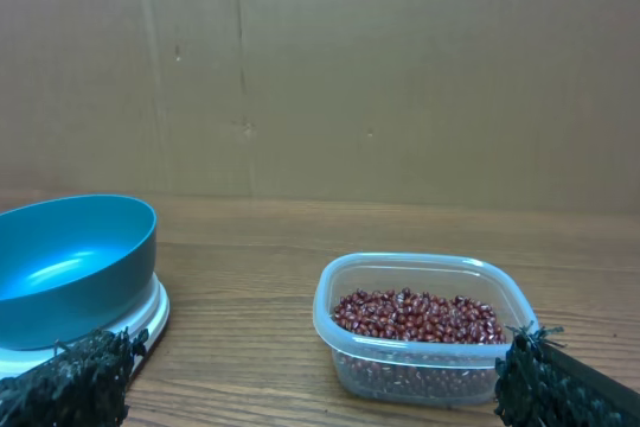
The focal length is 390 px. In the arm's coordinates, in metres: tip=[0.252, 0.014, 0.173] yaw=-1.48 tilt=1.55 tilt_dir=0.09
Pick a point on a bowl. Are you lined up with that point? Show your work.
Bowl: pixel (53, 267)
Where the gripper would land if it went straight down: below the image
Error right in the image ≈ -0.264 m
Error up in the image ≈ 0.243 m
Image right, in the arm's axes = (cos(yaw), sin(yaw)) = (cos(-1.48), sin(-1.48)) = (0.091, -0.996)
Image up, in the arm's axes = (-sin(yaw), cos(yaw)) = (0.996, 0.091)
Move = error right × image right + error up × image up = -0.264 × (0.091, -0.996) + 0.243 × (0.996, 0.091) = (0.218, 0.285) m
New position = tip + move = (0.252, 0.014) + (0.218, 0.285) = (0.470, 0.299) m
Length of the move = √(0.218² + 0.285²) = 0.359 m
Lined up (within 0.02 m)? 0.359 ≥ 0.02, so no
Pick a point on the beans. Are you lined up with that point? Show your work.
Beans: pixel (418, 317)
Where the gripper would land if it went straight down: below the image
Error right in the image ≈ 0.079 m
Error up in the image ≈ 0.173 m
Image right, in the arm's axes = (cos(yaw), sin(yaw)) = (cos(-1.48), sin(-1.48)) = (0.091, -0.996)
Image up, in the arm's axes = (-sin(yaw), cos(yaw)) = (0.996, 0.091)
Move = error right × image right + error up × image up = 0.079 × (0.091, -0.996) + 0.173 × (0.996, 0.091) = (0.179, -0.063) m
New position = tip + move = (0.252, 0.014) + (0.179, -0.063) = (0.431, -0.049) m
Length of the move = √(0.179² + (-0.063)²) = 0.190 m
Lined up (within 0.02 m)? 0.190 ≥ 0.02, so no
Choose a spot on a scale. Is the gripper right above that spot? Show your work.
Scale: pixel (149, 320)
Where the gripper would land if it went straight down: below the image
Error right in the image ≈ -0.151 m
Error up in the image ≈ 0.191 m
Image right, in the arm's axes = (cos(yaw), sin(yaw)) = (cos(-1.48), sin(-1.48)) = (0.091, -0.996)
Image up, in the arm's axes = (-sin(yaw), cos(yaw)) = (0.996, 0.091)
Move = error right × image right + error up × image up = -0.151 × (0.091, -0.996) + 0.191 × (0.996, 0.091) = (0.176, 0.168) m
New position = tip + move = (0.252, 0.014) + (0.176, 0.168) = (0.428, 0.182) m
Length of the move = √(0.176² + 0.168²) = 0.243 m
Lined up (within 0.02 m)? 0.243 ≥ 0.02, so no
